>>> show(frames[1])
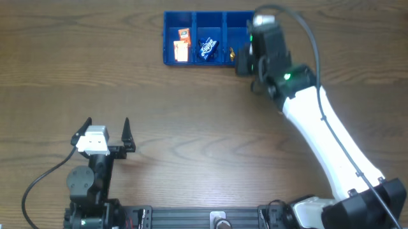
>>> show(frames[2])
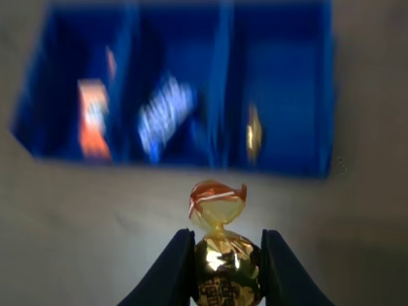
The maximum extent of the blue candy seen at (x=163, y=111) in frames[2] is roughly 7 cm.
